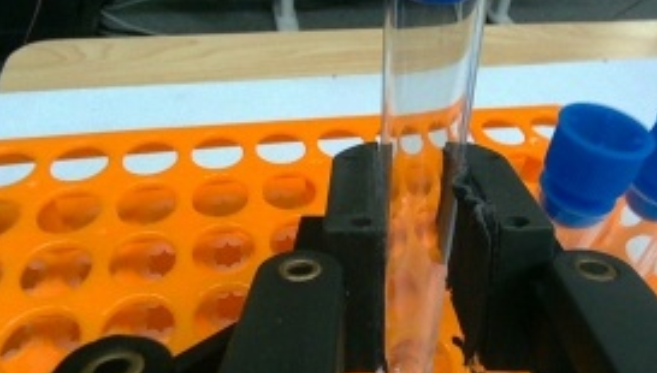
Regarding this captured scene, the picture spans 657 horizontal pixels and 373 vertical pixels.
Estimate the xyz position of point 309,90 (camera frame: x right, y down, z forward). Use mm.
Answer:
(-11, -57, 309)

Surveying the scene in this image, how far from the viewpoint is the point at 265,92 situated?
30.5 cm

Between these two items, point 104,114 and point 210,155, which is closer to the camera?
point 210,155

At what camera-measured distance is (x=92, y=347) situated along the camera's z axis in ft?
0.21

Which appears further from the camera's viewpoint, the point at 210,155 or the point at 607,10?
the point at 607,10

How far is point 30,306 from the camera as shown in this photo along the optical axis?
5.58 inches

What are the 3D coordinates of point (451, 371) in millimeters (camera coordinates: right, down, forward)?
(31, 47, 132)

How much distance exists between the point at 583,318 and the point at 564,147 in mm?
37

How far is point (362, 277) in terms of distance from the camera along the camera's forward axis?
8.1 cm

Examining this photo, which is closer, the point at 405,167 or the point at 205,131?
the point at 405,167

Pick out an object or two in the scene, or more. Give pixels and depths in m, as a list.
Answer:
- tube [429,123]: 0.076 m
- orange rack [99,244]: 0.158 m

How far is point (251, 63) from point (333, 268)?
314 mm

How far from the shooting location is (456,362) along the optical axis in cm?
13.3

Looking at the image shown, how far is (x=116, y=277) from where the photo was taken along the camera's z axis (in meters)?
0.15

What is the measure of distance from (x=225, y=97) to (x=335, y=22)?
151.5cm

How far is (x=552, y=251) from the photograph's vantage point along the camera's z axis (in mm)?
73

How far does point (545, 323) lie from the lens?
2.86 inches

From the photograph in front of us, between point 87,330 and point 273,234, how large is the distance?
5.6 cm
